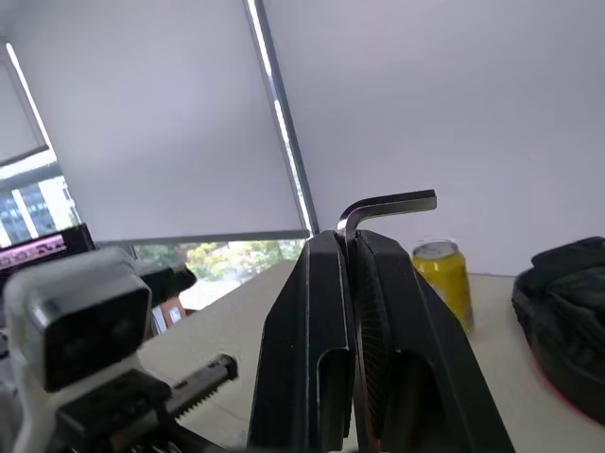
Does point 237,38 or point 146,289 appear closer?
point 146,289

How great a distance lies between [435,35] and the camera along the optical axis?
62.5cm

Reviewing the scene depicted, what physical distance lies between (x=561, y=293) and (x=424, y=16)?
505 millimetres

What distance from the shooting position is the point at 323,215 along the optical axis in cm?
94.8

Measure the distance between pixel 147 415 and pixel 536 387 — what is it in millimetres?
358

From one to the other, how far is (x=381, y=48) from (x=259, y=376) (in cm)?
75.5

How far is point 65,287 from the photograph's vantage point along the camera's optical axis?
13.6cm

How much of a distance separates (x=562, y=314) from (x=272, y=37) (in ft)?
2.623

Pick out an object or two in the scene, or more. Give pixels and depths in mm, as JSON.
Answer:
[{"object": "loose hex key", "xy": [383, 206], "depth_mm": 101}]

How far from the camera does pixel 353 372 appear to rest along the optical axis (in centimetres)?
6.2

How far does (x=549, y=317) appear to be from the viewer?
0.339m

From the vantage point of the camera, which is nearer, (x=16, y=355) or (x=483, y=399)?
(x=483, y=399)

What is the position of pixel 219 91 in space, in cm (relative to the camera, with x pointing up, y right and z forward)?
(37.3, -21.5, 102.7)

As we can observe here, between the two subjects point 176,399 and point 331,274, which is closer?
point 331,274

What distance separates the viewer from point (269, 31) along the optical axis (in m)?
0.862

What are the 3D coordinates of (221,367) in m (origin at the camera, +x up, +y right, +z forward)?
(-0.077, -0.042, 0.203)

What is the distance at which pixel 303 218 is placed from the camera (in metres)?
0.999

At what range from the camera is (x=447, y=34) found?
24.11 inches
